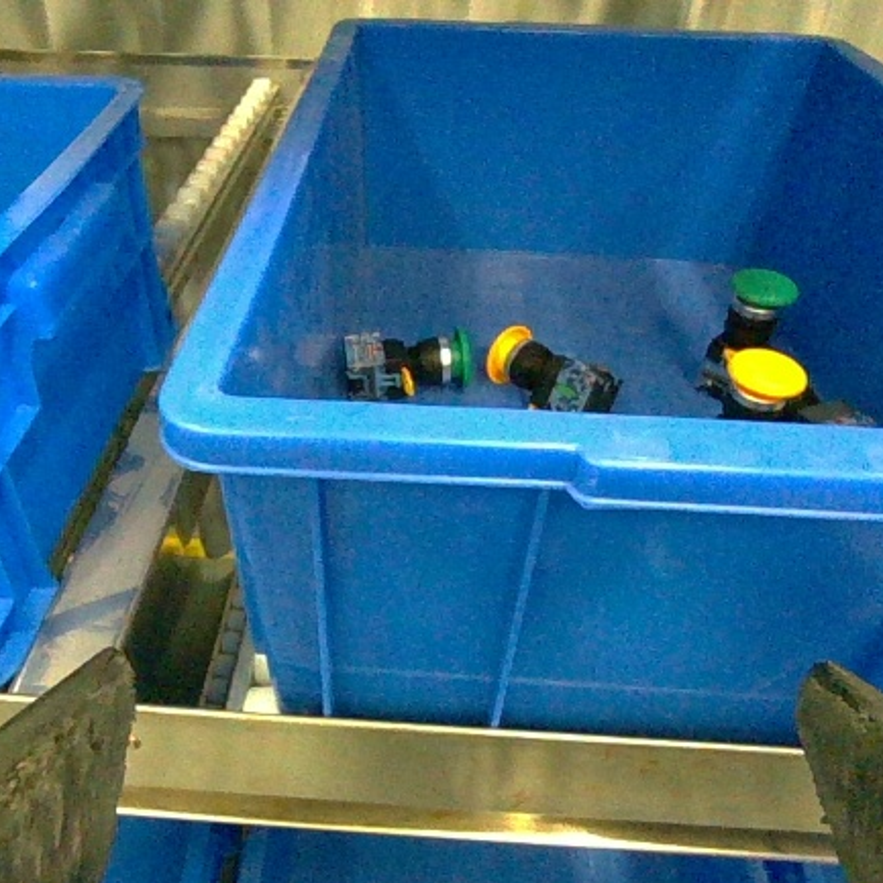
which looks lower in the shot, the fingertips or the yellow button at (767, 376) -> the fingertips
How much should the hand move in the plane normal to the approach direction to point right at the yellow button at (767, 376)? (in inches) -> 8 in right, 4 in down
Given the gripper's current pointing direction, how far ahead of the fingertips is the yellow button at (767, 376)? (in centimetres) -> 33 cm
